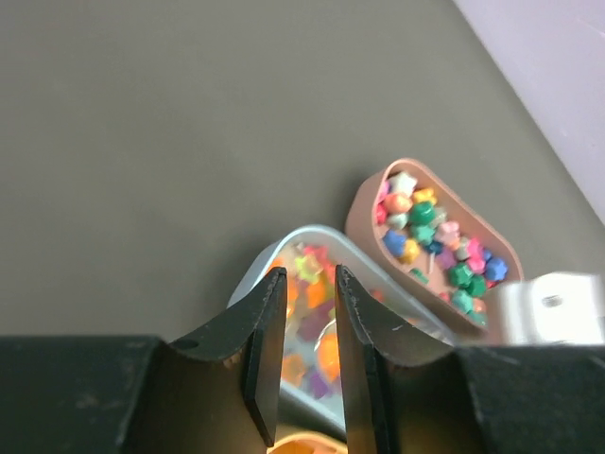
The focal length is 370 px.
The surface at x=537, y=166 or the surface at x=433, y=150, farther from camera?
The surface at x=537, y=166 sits farther back.

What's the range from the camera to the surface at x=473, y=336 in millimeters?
314mm or so.

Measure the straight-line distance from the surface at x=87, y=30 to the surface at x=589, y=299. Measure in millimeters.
roughly 327mm

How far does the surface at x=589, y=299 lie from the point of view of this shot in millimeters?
About 168mm from the camera.

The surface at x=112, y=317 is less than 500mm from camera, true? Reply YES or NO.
YES.

